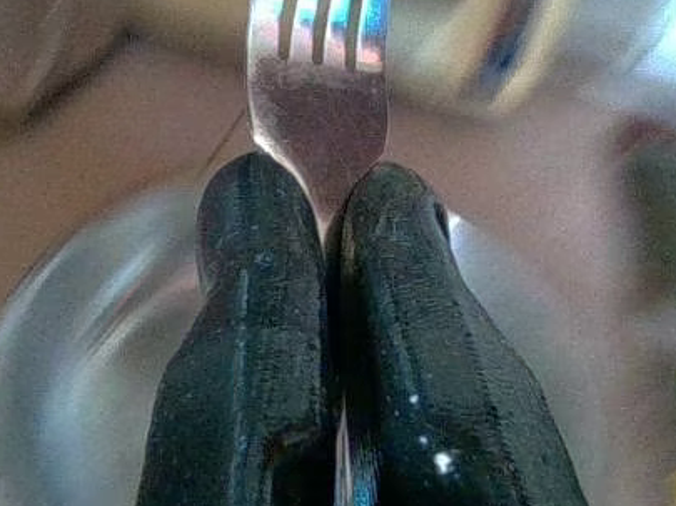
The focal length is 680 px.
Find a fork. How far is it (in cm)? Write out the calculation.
Pixel: (316, 94)
Edge pixels: (248, 12), (388, 21)
Size in pixels = √((388 − 248)² + (21 − 12)²) = 140 px
Physical size ≈ 2.3 cm
Depth = focal length × physical size ÷ size in pixels = 680 × 2.3 ÷ 140 = 11.2 cm
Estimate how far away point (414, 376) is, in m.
0.06
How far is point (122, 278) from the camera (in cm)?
23.9
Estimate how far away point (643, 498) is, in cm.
20.7
